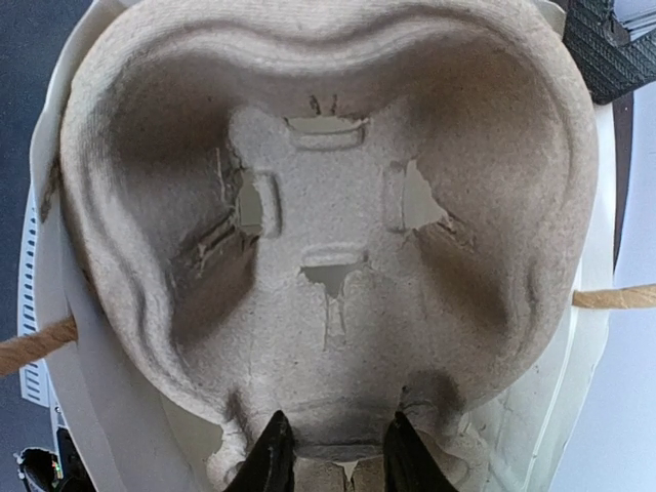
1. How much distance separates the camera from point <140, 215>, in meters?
about 0.064 m
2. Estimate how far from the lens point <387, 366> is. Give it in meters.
about 0.088 m
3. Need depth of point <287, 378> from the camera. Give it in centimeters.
about 8.7 cm
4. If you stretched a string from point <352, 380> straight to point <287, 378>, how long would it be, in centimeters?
about 1.7 cm
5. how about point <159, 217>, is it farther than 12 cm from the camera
no
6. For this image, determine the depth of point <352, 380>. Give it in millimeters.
about 86 mm
